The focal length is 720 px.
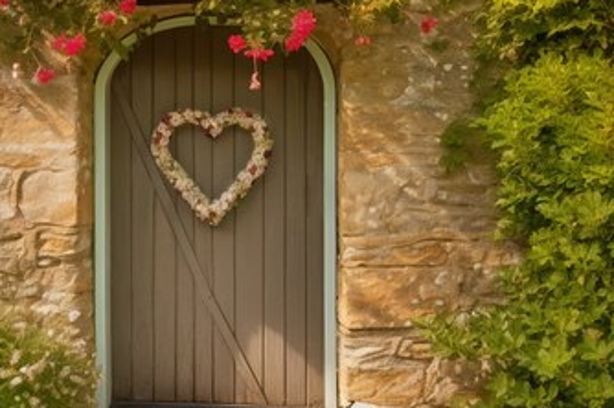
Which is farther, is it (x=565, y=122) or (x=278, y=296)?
(x=278, y=296)

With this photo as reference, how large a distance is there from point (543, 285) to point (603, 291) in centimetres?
28

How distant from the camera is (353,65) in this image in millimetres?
3545

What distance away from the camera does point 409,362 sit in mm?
3560

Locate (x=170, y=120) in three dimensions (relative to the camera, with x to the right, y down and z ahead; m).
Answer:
(-0.73, -0.45, 3.78)

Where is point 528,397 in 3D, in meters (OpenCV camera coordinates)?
(0.81, 0.72, 2.82)

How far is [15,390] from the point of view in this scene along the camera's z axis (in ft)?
9.40

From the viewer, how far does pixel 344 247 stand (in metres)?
3.58

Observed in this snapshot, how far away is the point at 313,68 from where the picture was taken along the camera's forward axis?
3864 mm

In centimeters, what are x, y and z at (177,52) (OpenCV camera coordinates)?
(-70, -82, 384)

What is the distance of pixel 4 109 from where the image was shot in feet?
11.4

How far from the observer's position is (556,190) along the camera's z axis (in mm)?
3115

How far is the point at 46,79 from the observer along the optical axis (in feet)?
10.7

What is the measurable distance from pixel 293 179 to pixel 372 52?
78cm

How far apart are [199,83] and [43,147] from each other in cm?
90

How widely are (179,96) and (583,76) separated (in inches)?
76.8

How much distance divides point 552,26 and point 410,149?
2.71 ft

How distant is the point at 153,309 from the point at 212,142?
96 centimetres

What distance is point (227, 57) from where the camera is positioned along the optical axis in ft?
12.7

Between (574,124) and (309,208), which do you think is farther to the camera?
(309,208)
